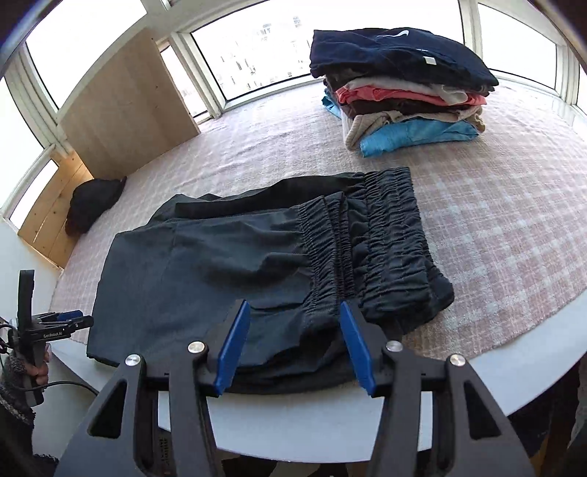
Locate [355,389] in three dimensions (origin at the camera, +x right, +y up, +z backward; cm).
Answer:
(4.6, -10.8, -13.9)

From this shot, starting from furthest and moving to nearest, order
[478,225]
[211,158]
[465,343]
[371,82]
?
[211,158] > [371,82] > [478,225] > [465,343]

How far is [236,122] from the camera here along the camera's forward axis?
1.436ft

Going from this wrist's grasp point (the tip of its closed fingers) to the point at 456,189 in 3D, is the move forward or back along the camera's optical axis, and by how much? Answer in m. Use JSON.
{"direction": "forward", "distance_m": 0.068}

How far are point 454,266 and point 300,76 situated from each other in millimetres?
618

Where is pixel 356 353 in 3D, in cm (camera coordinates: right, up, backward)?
(2.5, -4.4, -8.1)

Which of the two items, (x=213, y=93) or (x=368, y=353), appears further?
(x=213, y=93)

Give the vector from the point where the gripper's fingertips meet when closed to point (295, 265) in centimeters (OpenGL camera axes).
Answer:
(0.1, 2.0, -5.0)

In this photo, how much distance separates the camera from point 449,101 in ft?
0.699

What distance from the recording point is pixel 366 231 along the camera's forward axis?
0.548 feet

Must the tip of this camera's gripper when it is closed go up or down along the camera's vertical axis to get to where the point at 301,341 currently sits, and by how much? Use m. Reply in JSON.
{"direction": "down", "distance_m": 0.028}

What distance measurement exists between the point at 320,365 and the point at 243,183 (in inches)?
9.89

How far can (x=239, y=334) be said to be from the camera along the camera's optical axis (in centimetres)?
9.1

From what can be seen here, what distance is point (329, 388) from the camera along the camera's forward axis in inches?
5.70

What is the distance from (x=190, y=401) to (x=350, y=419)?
5.31 inches

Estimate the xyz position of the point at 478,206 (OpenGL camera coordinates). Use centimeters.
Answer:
(19.8, 4.2, -17.9)

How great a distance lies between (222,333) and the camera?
0.083 m

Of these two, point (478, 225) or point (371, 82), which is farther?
point (371, 82)

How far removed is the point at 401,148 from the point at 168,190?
394 mm

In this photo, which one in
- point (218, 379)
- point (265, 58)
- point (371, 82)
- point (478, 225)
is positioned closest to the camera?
point (218, 379)

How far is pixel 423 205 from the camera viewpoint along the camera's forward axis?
202 millimetres

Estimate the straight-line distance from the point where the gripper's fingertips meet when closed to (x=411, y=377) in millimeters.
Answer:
82

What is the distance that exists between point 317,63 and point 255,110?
9.91 inches

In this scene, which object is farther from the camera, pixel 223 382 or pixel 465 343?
pixel 465 343

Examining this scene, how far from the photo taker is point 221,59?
486mm

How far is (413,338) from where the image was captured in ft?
0.477

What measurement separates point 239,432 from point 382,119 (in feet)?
1.252
